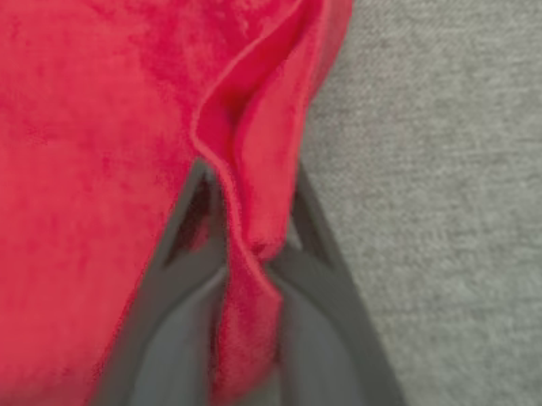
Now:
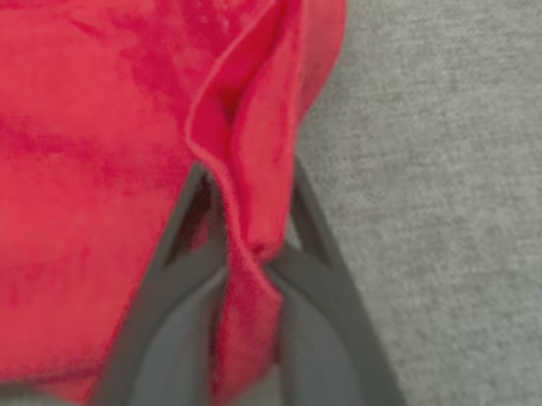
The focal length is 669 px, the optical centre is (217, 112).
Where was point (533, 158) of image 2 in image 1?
out of view
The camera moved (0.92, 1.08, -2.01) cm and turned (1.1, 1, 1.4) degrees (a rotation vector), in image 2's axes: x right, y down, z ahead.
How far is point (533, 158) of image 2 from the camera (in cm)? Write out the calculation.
In image 1: out of view, so can't triangulate
Estimated depth ~ 11.7 cm
